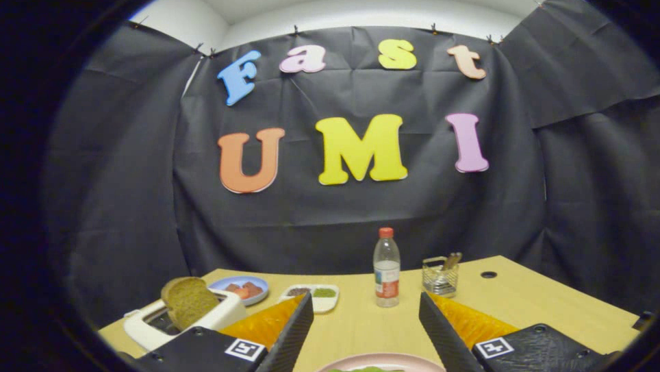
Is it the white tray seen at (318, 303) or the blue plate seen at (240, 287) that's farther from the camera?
The blue plate.
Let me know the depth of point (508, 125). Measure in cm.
75.8 cm.
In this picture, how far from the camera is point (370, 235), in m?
0.843 m.
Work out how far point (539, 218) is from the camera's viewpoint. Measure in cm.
68.2 cm.
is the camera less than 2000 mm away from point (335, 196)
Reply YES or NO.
YES.
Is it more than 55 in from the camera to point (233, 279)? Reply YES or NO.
NO.
